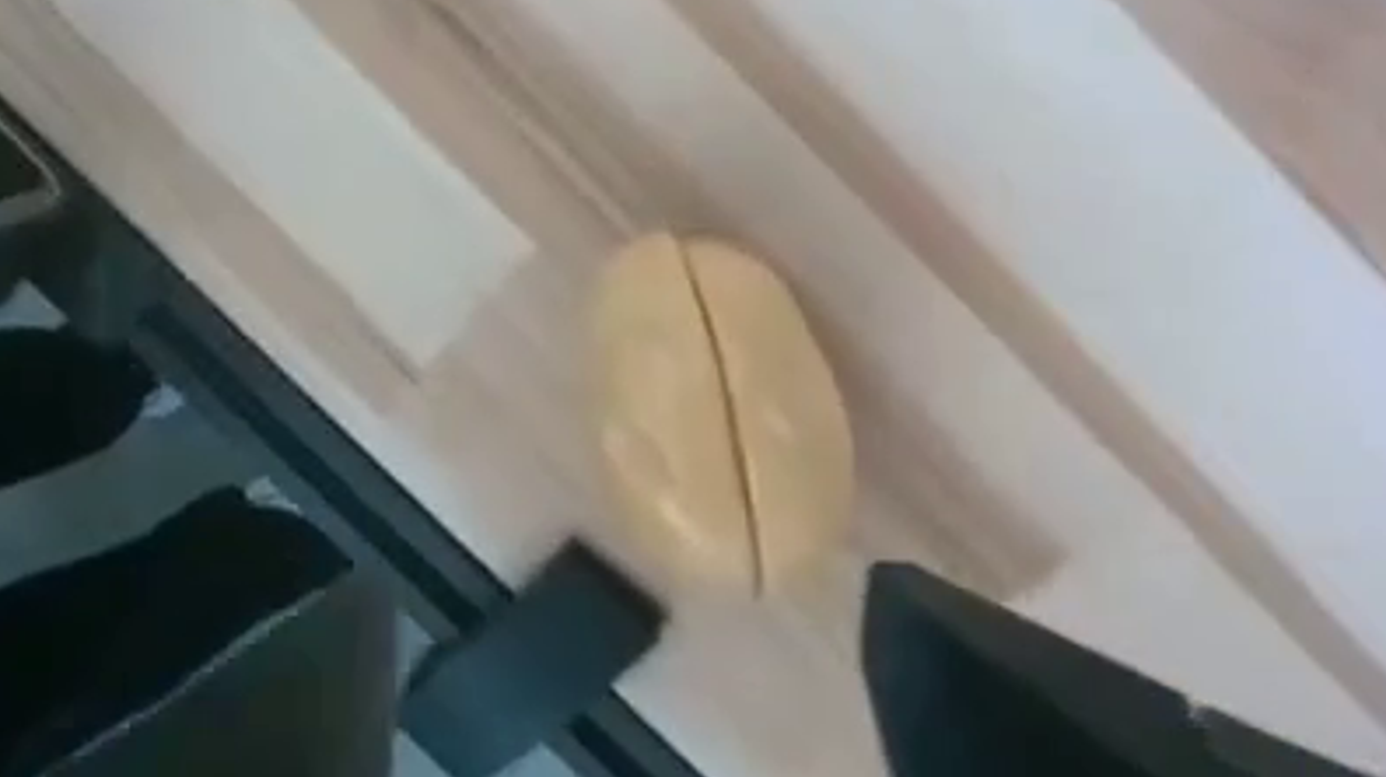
Q: what length is the tan toy potato at (726, 446)
Reply in plain English.
A: Around 5.0 cm, longest side.
Q: What does the tan toy potato at (726, 446) measure across? Reply in plain English.
A: I'd estimate 3.5 cm.
Q: How far into the scene is the tan toy potato at (726, 446), counting from the camera? Reply in plain English.
A: Looks like 15.8 cm.
